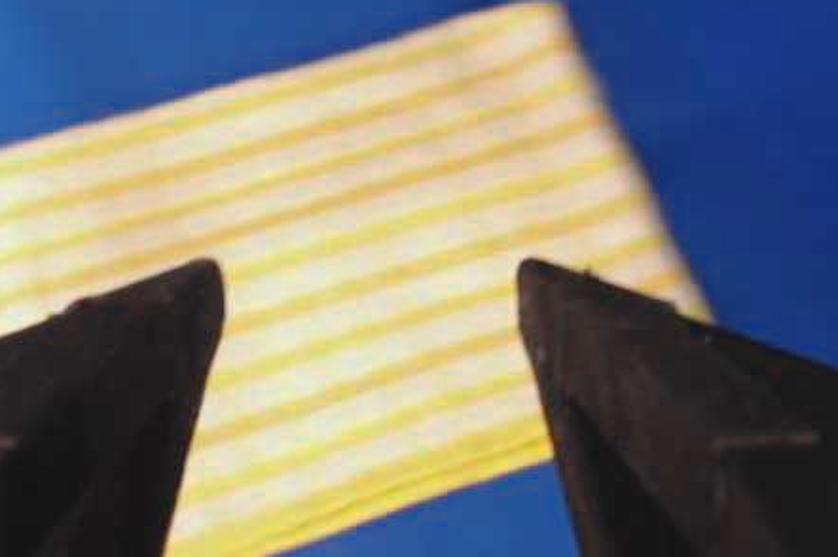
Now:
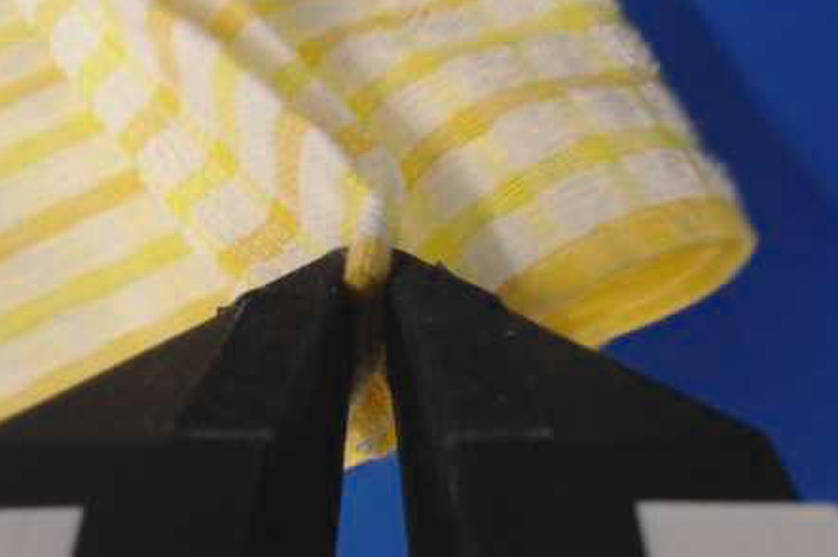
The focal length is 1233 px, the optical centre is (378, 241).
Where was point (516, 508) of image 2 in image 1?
on the gripper
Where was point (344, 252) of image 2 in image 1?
moved
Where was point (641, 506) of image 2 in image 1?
on the gripper
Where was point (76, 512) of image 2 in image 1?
on the gripper
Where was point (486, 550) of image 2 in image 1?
on the gripper
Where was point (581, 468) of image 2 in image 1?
on the gripper
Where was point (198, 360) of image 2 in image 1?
on the gripper
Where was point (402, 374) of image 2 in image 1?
on the gripper
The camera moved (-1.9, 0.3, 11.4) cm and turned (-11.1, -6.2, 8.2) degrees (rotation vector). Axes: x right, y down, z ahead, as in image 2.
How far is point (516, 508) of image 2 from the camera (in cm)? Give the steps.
Same point in image 1: it moves with the camera, so can't triangulate
Depth: about 7.9 cm
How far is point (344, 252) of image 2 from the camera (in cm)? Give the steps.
Same point in image 1: it moved, so can't triangulate
Depth: about 14.7 cm
